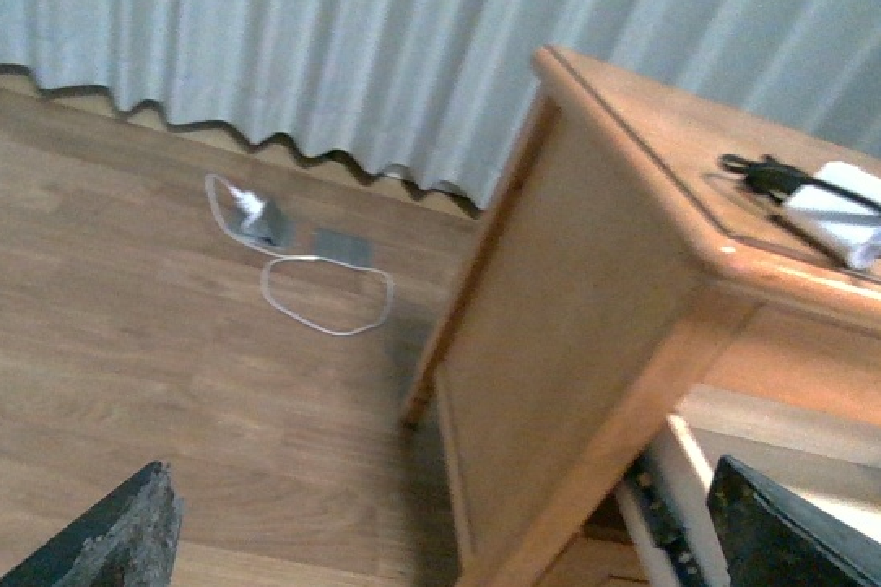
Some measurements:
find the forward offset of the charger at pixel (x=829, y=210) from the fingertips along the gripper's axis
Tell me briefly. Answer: 25.0 centimetres.
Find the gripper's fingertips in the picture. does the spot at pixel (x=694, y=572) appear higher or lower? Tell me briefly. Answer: The spot at pixel (x=694, y=572) is lower in the picture.
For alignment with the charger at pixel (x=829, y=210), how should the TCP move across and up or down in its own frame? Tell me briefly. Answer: Go 22.9 centimetres to the right and 3.4 centimetres down.
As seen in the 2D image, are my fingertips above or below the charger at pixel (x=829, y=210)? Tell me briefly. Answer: In the 2D image, the fingertips are below the charger at pixel (x=829, y=210).
